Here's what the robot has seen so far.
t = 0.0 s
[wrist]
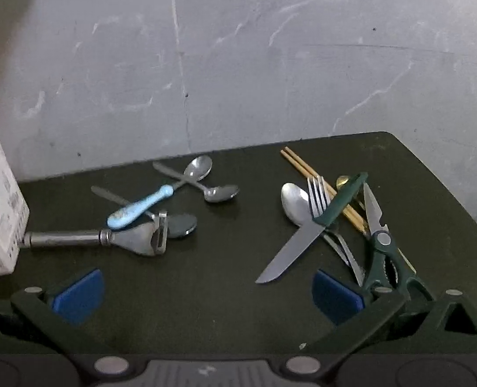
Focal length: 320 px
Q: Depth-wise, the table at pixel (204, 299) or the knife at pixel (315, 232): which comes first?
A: table
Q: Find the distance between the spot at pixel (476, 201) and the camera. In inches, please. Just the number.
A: 27.5
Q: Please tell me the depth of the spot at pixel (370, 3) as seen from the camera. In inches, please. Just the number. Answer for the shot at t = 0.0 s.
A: 14.1
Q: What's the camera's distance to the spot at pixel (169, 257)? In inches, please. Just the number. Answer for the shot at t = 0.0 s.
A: 12.2
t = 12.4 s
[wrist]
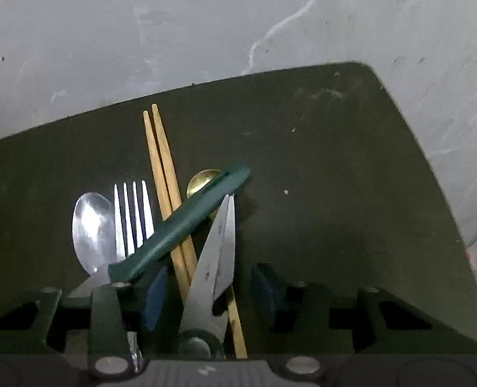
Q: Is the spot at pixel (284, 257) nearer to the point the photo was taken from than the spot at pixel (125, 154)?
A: yep
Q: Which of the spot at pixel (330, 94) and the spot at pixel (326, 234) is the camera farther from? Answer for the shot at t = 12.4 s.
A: spot at pixel (330, 94)
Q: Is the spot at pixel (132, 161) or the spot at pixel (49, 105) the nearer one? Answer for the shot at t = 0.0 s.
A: spot at pixel (49, 105)
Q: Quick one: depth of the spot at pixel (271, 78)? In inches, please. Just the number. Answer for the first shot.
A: 15.9
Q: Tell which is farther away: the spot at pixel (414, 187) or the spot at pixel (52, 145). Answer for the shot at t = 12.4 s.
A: spot at pixel (52, 145)
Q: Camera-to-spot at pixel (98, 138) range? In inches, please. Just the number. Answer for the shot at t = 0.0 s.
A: 16.0
